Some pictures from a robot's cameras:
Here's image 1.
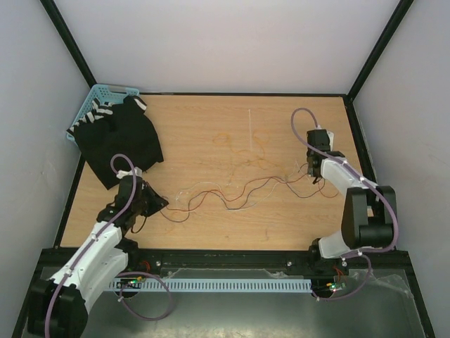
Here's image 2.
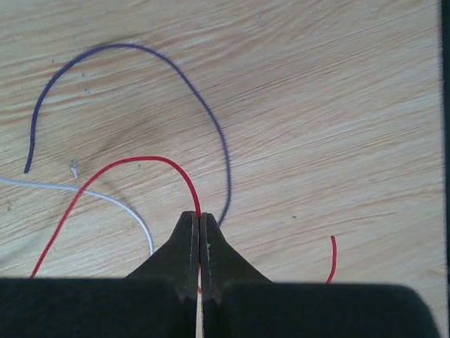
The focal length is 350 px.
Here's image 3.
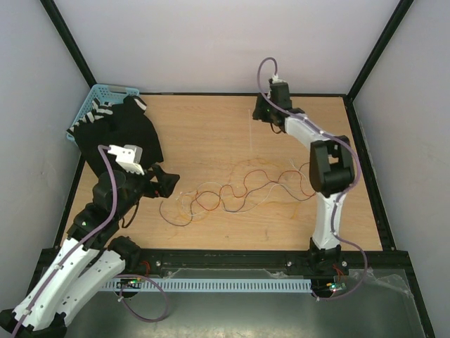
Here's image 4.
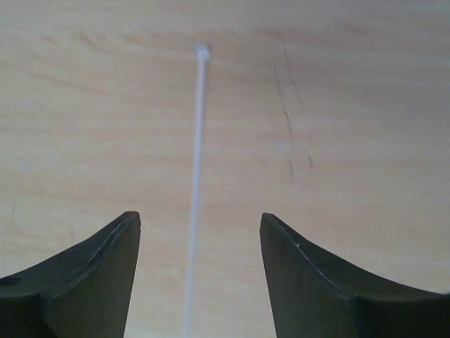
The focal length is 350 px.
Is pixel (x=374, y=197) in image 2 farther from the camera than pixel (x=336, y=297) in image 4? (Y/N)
Y.
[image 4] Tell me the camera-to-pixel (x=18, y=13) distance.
28.7 cm.
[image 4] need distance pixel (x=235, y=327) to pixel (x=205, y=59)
19.0 cm.
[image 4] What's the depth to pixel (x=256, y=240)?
23.6 cm.
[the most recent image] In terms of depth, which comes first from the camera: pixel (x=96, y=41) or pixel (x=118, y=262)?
Pixel (x=118, y=262).
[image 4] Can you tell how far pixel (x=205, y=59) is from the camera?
25.0 cm.
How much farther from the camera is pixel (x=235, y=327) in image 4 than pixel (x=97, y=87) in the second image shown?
7.0 cm.
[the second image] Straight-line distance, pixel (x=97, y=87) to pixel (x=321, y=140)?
13.3 cm.
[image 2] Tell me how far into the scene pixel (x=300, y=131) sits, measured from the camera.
20.9 cm.
